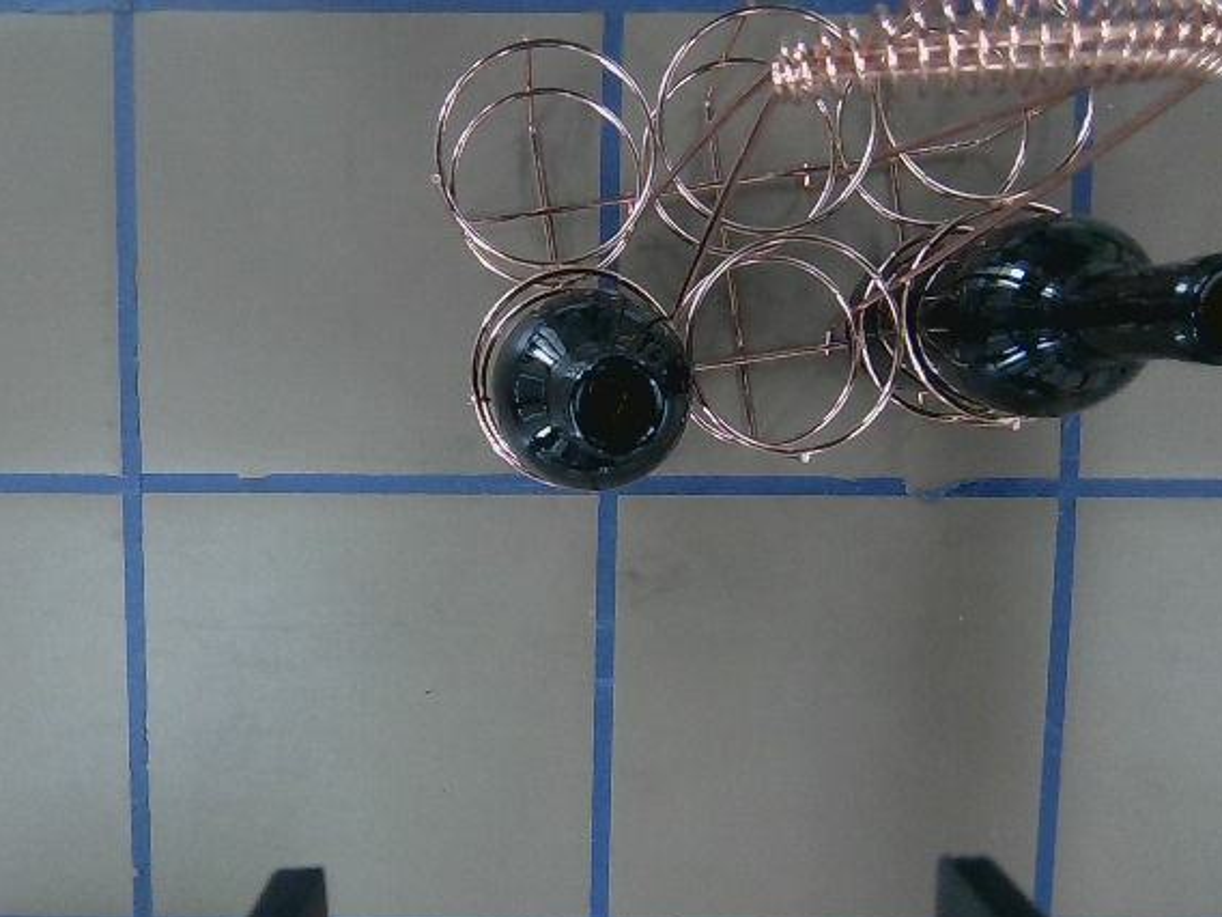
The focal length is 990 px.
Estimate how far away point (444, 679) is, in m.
0.517
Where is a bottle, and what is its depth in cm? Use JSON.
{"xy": [592, 371], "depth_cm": 25.2}
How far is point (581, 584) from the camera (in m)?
0.513
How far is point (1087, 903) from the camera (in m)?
0.530
